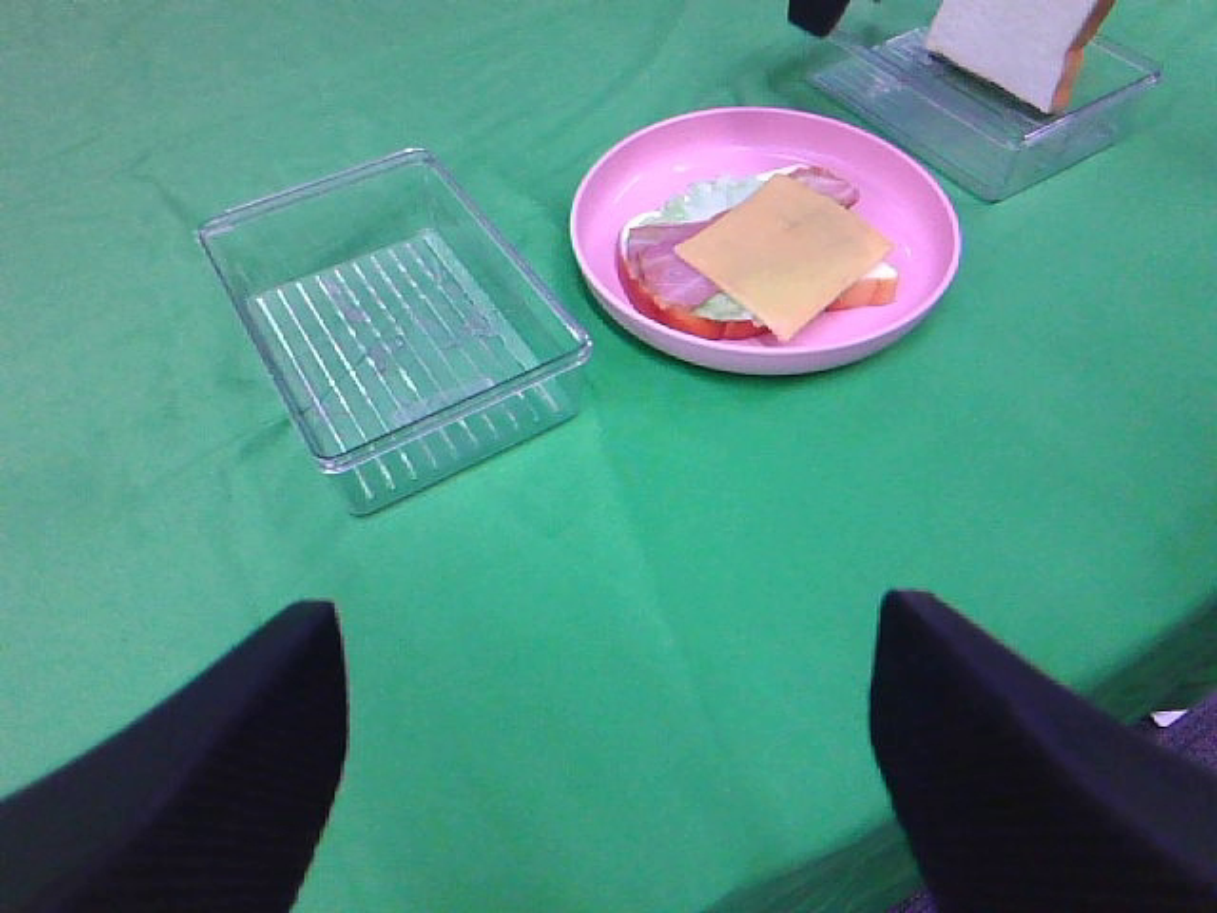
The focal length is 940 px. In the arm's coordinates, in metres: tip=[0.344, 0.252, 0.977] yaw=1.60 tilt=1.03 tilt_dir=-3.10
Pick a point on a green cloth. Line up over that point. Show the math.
Green cloth: pixel (611, 632)
Where the gripper would land: below the image
Error right in the image ≈ 0.004 m
Error up in the image ≈ 0.123 m
Image right, in the arm's axes = (cos(yaw), sin(yaw)) = (cos(1.60), sin(1.60)) = (-0.029, 1.000)
Image up, in the arm's axes = (-sin(yaw), cos(yaw)) = (-1.000, -0.029)
Move = error right × image right + error up × image up = 0.004 × (-0.029, 1.000) + 0.123 × (-1.000, -0.029) = (-0.123, 0.000) m
Goal = tip + move = (0.344, 0.252) + (-0.123, 0.000) = (0.221, 0.252) m
Length of the move = √((-0.123)² + 0.000²) = 0.123 m
Lined up before the move (within 0.02 m)? 0.123 ≥ 0.02, so no
